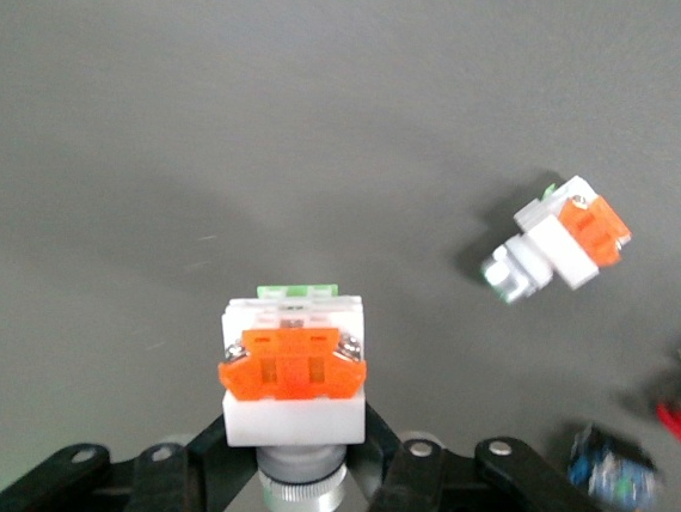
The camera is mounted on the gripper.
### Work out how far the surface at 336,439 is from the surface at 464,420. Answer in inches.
7.7 in.

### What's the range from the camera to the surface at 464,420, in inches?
11.3 in.

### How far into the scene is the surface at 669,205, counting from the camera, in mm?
226 mm.

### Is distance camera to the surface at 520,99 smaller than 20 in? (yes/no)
Yes.

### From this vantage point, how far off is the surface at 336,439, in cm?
11.7 cm.

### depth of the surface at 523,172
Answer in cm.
22.8 cm.

